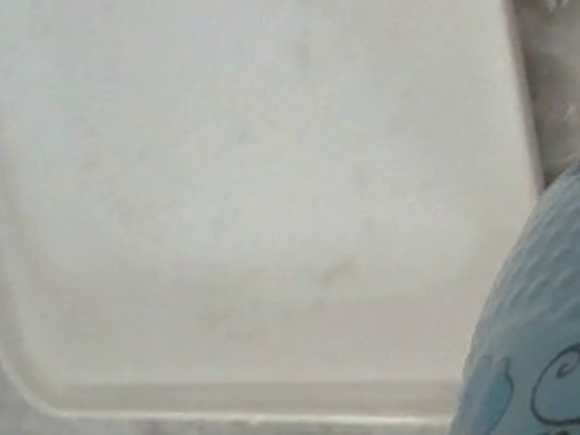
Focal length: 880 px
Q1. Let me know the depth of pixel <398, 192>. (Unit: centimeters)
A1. 27.7cm.

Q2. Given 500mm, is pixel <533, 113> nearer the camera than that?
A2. Yes.

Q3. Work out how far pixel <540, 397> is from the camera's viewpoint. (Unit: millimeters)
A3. 74mm.

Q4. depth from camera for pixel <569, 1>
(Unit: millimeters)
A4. 233mm.

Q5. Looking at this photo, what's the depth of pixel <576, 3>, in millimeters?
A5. 232mm.

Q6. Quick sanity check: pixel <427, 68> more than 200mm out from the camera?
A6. Yes.

